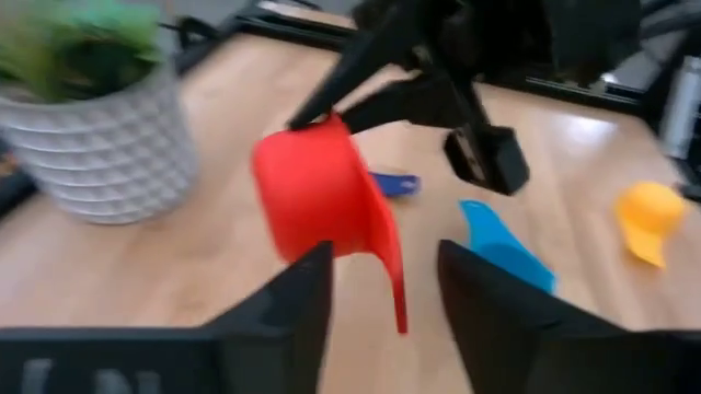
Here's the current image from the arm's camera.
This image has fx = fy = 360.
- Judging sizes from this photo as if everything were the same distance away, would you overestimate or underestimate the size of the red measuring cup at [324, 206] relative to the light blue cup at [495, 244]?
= overestimate
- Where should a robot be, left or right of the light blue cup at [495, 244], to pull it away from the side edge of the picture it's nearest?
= left
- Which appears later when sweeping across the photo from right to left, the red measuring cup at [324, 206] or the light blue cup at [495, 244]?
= the red measuring cup
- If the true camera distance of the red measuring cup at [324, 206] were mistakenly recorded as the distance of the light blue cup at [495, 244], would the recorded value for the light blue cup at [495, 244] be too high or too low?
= too low
